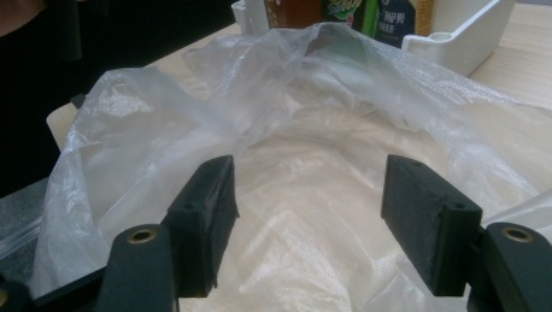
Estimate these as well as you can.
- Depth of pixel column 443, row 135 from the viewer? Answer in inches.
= 7
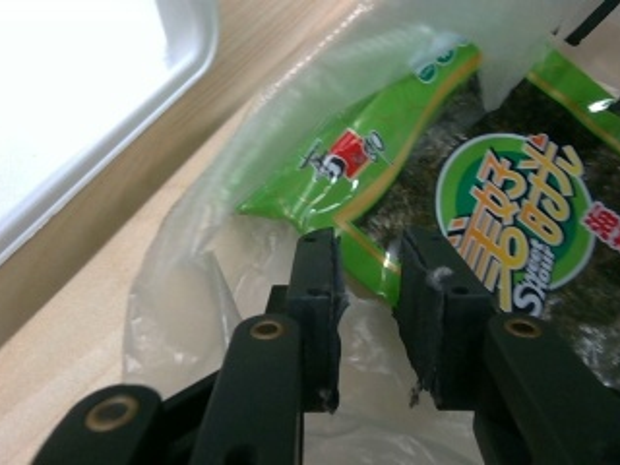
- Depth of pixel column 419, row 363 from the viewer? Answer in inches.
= 3
